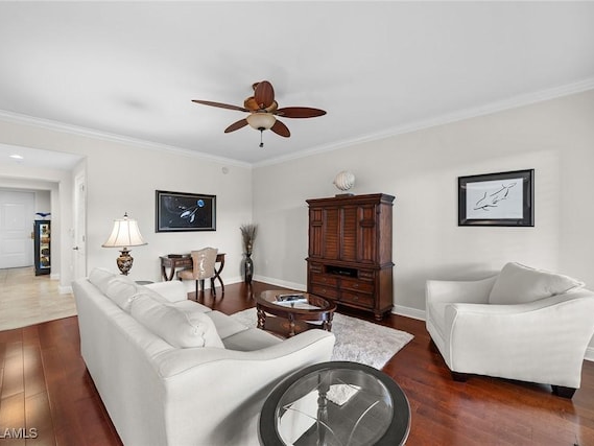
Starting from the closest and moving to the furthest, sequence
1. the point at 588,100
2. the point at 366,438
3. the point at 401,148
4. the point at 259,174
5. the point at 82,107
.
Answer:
1. the point at 366,438
2. the point at 588,100
3. the point at 82,107
4. the point at 401,148
5. the point at 259,174

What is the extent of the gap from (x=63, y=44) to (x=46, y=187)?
16.0ft

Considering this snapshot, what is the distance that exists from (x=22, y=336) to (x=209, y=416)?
328 centimetres

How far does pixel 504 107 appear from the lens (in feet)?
9.47

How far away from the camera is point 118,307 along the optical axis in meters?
1.65

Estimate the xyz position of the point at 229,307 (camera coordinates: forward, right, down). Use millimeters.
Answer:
(3958, -996, 1249)

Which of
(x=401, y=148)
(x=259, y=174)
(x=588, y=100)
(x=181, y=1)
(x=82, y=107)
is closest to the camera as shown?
(x=181, y=1)

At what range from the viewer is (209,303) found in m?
4.18

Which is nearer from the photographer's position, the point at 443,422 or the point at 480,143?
the point at 443,422

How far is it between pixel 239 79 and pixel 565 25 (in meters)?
2.44

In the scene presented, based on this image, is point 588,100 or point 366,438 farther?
point 588,100

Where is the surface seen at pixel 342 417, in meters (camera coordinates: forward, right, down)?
(1.06, 0.18, 0.77)

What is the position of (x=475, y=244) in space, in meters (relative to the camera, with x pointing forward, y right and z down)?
(3.09, 2.08, 0.26)

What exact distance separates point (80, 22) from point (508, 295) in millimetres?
3832

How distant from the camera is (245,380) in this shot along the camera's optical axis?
1137 millimetres

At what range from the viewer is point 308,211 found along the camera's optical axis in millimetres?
4525

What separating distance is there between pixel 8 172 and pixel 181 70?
4286 millimetres

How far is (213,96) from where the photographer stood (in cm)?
279

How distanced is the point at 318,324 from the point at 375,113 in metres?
2.56

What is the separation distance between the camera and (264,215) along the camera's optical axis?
18.4 feet

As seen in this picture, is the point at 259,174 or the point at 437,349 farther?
the point at 259,174

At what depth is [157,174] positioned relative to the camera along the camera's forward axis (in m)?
4.50

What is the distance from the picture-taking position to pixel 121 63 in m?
2.23
